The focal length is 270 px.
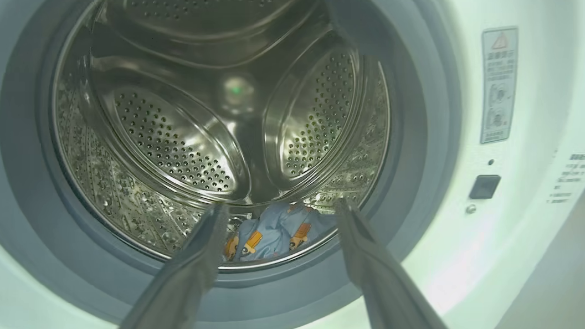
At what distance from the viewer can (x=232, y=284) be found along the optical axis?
11.54 inches

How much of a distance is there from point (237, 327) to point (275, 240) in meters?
0.16

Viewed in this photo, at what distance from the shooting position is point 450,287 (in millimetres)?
263

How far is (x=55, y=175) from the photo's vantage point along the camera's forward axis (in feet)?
0.71

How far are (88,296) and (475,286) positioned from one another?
33.8 centimetres

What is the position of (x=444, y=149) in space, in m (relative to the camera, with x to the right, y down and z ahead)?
(0.110, -0.011, 0.197)

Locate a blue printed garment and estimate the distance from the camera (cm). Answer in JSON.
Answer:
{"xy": [278, 232], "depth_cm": 41.8}

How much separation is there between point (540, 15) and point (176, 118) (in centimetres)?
52.0

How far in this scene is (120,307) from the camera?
0.22 m

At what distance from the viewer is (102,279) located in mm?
222

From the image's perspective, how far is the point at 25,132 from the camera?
175mm

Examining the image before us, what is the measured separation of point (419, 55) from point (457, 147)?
0.08m

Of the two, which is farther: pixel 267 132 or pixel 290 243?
pixel 267 132

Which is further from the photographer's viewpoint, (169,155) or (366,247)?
(169,155)

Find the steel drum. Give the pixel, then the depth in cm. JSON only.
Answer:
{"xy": [178, 148], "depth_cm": 54.1}

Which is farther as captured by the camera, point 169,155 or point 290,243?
point 169,155

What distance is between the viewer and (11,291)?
193 mm

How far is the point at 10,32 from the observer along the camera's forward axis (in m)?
0.12

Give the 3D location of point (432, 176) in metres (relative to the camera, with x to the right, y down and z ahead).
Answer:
(0.106, 0.009, 0.206)
